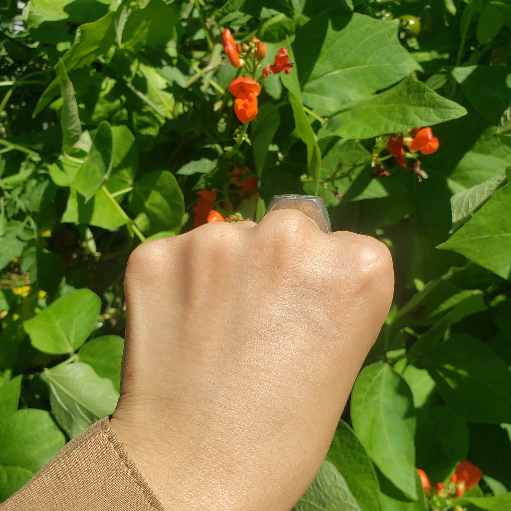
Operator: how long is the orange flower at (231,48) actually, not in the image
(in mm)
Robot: approx. 24 mm
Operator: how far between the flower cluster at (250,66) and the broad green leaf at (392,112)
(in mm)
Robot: approx. 98 mm
